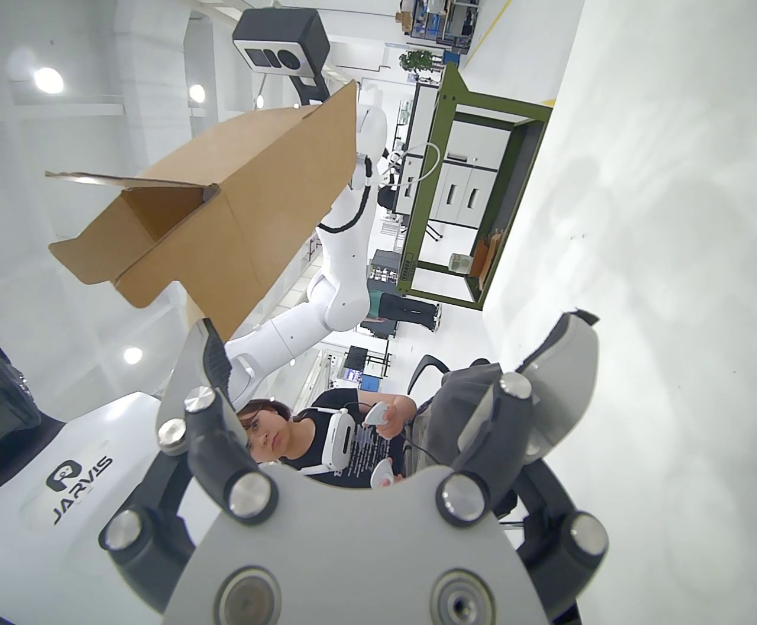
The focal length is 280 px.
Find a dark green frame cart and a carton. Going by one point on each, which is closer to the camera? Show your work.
Dark green frame cart: pixel (527, 133), depth ≈ 86.9 cm
Carton: pixel (219, 215), depth ≈ 13.2 cm
Comparison: 13.2 < 86.9
Answer: carton
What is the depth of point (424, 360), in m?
1.01
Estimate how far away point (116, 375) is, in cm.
346.9
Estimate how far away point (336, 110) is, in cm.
20.5
